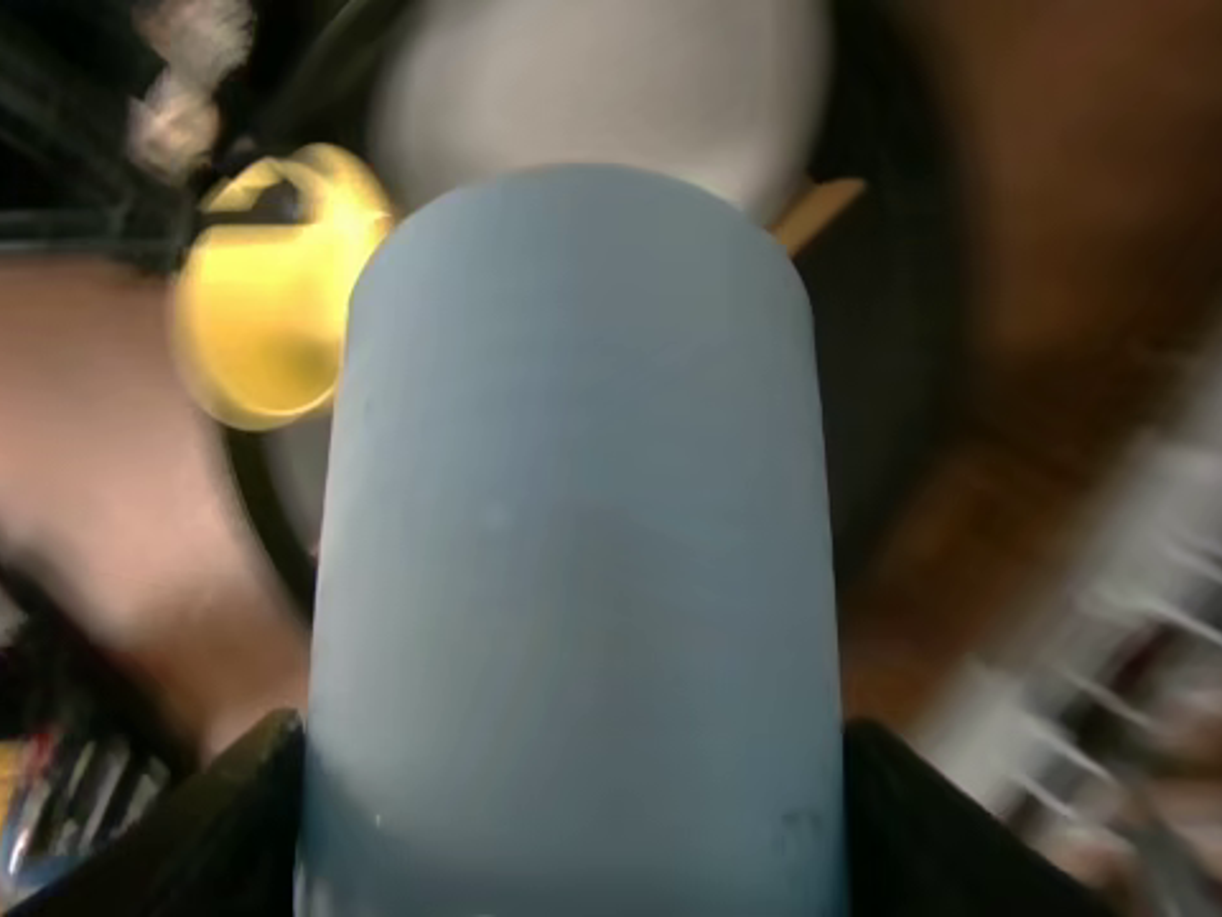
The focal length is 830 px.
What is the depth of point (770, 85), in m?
0.315
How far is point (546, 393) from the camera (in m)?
0.085
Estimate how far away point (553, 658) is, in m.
0.076
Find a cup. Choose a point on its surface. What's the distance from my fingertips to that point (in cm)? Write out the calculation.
Where the fingertips would meet: pixel (568, 760), depth ≈ 9.5 cm
Cup: pixel (566, 510), depth ≈ 8.0 cm
Ahead = object depth - fingertip depth = 8.0 - 9.5 = -1.5 cm
Right of the fingertips ≈ 0.0 cm
Down from the fingertips ≈ -3.0 cm
Distance = √(ahead² + right² + down²) = √((-1.5)² + 0.0² + (-3.0)²) = 3.4 cm
